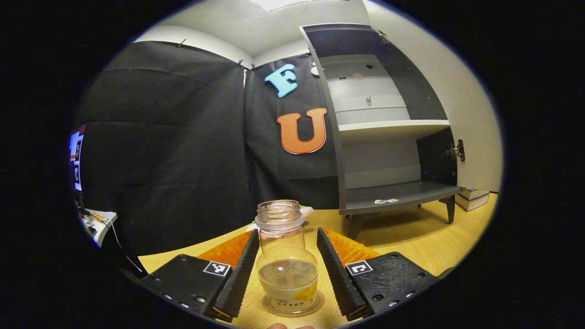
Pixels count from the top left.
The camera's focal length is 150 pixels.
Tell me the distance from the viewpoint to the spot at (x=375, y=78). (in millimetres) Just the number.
483

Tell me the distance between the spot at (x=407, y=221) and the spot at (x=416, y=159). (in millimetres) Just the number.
271

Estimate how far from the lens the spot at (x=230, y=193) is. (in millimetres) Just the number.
825

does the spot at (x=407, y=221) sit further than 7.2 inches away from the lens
yep

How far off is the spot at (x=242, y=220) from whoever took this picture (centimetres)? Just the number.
85.6

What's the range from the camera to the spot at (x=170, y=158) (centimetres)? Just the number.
58.5

